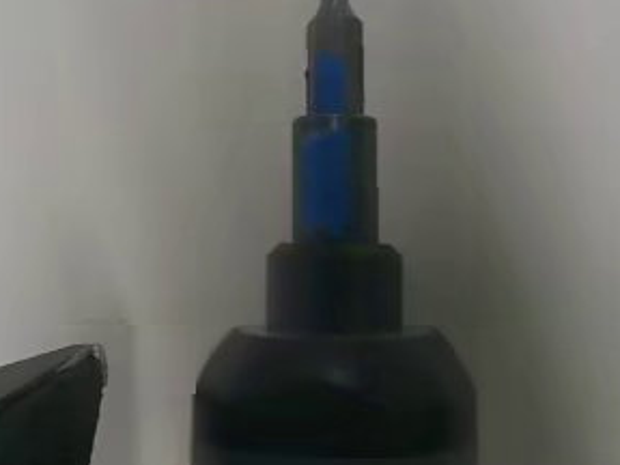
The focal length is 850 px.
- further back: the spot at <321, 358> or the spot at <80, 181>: the spot at <80, 181>
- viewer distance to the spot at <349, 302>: 8.9 centimetres
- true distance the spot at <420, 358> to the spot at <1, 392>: 4.0 centimetres
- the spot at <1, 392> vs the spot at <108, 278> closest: the spot at <1, 392>
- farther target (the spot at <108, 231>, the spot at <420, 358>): the spot at <108, 231>
